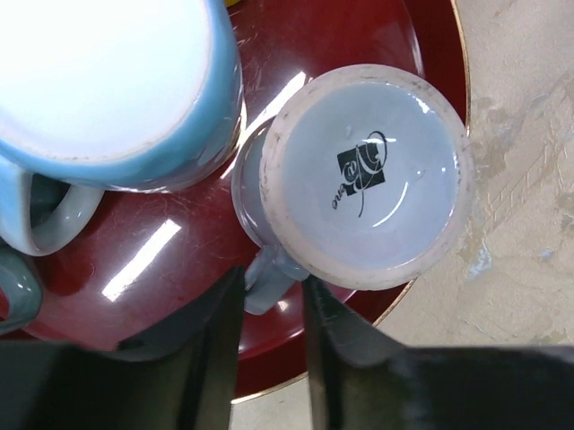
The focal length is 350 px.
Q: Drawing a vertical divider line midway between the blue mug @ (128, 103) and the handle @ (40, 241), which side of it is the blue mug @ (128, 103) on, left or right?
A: right
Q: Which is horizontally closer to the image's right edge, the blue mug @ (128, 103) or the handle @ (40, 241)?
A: the blue mug
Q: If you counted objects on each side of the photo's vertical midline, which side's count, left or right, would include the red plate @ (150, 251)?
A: left
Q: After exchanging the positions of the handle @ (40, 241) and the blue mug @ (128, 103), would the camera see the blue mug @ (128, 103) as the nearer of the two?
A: no
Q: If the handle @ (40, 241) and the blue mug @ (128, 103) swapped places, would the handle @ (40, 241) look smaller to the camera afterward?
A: no
